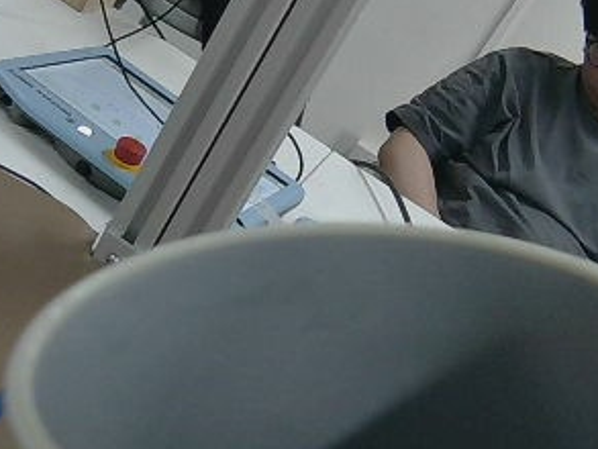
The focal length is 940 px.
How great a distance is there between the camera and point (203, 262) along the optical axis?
14.0cm

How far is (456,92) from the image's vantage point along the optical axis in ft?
5.457

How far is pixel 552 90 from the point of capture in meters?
1.646

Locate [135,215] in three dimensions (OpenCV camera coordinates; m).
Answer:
(-0.098, -0.006, 0.562)

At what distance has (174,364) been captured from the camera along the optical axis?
138 millimetres

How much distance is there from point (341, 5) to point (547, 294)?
0.379 meters

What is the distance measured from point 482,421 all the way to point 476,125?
1526mm

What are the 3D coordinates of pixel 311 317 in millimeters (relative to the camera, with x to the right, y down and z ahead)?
(2, 14, 148)

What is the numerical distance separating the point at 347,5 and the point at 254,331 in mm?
374

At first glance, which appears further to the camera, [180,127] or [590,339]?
[180,127]

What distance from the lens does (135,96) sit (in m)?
1.006

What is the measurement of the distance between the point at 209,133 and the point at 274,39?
67 millimetres

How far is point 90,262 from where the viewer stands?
22.52 inches

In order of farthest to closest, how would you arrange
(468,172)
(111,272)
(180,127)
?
(468,172), (180,127), (111,272)

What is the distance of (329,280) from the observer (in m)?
0.148

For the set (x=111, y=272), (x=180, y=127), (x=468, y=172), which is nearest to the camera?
(x=111, y=272)

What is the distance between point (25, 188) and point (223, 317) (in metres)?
0.492

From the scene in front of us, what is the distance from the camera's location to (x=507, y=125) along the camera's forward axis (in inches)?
63.68

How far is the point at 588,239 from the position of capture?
160.9 centimetres

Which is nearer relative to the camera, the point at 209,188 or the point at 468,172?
the point at 209,188

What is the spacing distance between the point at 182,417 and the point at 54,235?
1.510ft

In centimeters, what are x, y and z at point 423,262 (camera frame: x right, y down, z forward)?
(1.9, 0.6, 14.6)
